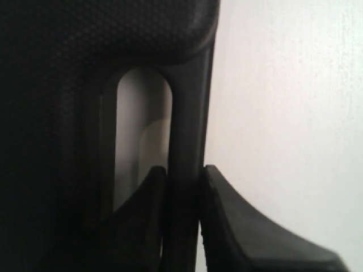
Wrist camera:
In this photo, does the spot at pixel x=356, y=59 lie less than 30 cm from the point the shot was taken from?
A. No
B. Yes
B. Yes
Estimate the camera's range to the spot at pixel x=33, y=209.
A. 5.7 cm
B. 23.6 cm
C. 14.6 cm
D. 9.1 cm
D. 9.1 cm
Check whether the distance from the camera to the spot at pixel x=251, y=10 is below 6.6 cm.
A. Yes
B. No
B. No
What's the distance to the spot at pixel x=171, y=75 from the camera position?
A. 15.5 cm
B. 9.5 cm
B. 9.5 cm
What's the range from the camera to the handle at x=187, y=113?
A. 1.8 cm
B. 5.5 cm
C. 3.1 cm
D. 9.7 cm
D. 9.7 cm
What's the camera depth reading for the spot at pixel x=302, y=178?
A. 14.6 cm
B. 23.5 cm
A. 14.6 cm
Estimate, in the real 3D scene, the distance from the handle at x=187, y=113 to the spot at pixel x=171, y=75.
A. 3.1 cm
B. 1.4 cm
B. 1.4 cm
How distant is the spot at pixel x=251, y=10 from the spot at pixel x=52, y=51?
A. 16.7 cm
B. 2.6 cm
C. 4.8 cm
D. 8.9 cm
D. 8.9 cm
